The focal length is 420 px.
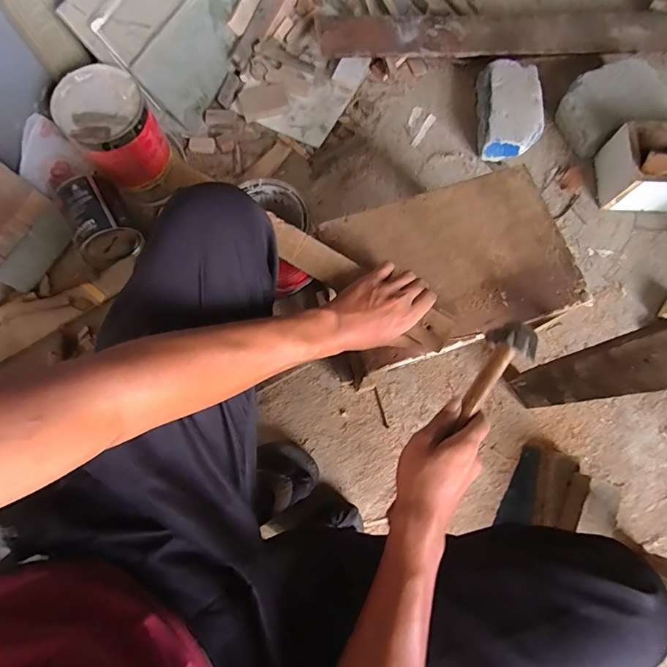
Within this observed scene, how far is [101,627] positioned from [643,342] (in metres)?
0.52

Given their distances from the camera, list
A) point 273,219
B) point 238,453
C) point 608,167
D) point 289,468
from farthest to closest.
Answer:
point 608,167, point 289,468, point 273,219, point 238,453

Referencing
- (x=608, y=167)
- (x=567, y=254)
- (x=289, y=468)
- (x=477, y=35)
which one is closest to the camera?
(x=567, y=254)

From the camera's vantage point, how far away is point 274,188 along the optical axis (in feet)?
2.28

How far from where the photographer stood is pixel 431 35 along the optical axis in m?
0.90

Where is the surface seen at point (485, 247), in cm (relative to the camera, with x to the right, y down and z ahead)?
(21.1, -11.9, 58.1)

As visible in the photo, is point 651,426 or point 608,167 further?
point 608,167

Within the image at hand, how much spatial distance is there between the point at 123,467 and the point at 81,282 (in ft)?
1.76

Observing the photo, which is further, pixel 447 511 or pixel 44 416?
pixel 447 511

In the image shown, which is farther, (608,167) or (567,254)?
(608,167)

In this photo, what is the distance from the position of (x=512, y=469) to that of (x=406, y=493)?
400 mm

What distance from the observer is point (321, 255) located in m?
0.51

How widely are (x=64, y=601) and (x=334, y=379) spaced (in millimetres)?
502

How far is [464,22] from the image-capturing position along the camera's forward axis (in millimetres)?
920

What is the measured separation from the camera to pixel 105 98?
734 millimetres

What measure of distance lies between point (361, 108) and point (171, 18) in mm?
404

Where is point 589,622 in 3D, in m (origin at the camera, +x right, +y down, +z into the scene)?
(0.222, 0.251, 0.365)

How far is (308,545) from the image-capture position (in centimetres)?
43.1

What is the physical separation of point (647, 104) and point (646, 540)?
0.79 meters

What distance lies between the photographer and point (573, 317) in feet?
2.56

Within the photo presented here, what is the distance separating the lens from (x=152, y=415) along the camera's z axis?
0.32 metres

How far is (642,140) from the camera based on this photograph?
78.5cm

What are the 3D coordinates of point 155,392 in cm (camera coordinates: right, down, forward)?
(-13.0, 4.3, 30.5)
